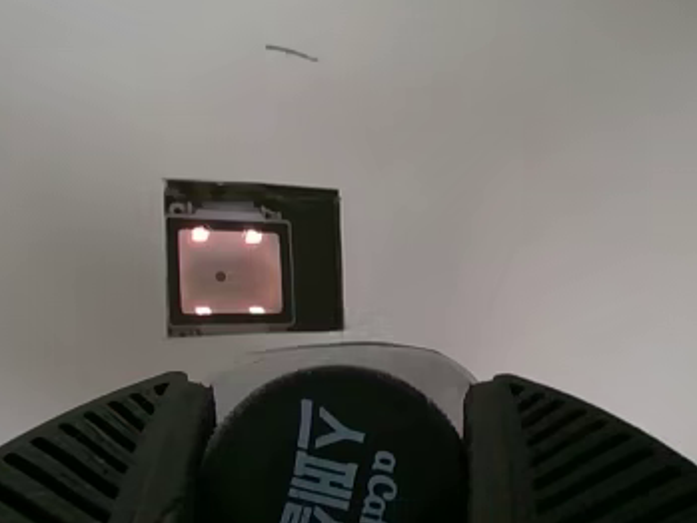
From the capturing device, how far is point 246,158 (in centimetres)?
31.4

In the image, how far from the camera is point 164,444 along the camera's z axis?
105mm

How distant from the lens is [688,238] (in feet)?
1.25

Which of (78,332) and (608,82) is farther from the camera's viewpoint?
(608,82)

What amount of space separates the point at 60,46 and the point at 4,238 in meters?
0.07

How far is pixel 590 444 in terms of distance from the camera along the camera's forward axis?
10.0 centimetres

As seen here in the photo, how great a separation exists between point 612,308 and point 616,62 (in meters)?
0.12

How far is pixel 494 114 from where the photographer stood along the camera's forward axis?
1.159 ft

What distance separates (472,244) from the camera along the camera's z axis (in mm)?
341

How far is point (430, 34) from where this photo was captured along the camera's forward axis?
348mm

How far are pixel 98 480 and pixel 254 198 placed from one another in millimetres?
222

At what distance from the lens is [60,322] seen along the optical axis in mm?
283

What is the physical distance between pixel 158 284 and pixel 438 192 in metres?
0.12

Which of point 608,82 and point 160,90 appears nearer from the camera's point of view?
point 160,90

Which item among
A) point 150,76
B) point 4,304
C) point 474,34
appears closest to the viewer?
point 4,304

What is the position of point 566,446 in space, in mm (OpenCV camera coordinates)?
(29, 24, 100)

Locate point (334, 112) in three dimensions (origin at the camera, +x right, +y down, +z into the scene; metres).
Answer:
(-0.005, -0.061, 0.329)

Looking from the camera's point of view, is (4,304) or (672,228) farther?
(672,228)

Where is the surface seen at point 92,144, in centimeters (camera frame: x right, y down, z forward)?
(-9.3, -4.2, 29.6)

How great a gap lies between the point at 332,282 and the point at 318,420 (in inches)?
8.34

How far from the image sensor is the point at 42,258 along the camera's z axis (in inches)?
11.20

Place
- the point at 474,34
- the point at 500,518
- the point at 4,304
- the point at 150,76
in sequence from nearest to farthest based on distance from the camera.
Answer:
the point at 500,518, the point at 4,304, the point at 150,76, the point at 474,34

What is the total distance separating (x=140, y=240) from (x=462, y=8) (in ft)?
0.58
